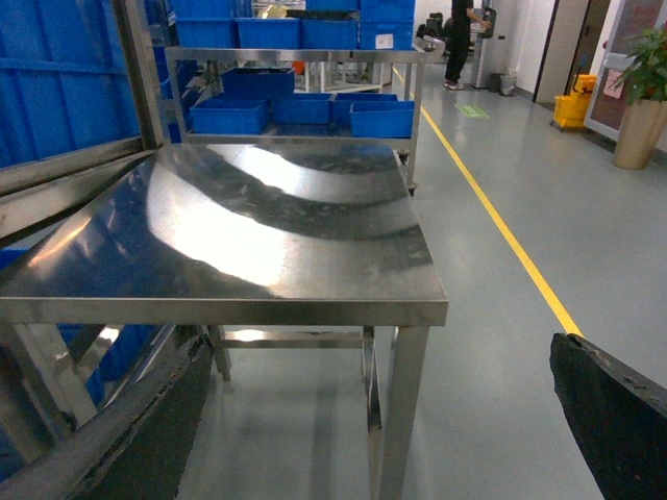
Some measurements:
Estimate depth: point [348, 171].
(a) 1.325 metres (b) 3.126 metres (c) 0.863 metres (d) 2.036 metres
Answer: (c)
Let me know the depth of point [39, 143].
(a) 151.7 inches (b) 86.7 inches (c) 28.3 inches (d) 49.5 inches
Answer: (c)
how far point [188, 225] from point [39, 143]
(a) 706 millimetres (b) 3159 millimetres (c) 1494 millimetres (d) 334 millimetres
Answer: (d)
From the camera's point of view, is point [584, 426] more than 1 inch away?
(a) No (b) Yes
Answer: (b)
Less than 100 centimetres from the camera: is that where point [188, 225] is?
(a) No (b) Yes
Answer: (b)
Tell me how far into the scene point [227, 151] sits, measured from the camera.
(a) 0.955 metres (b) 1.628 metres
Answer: (a)
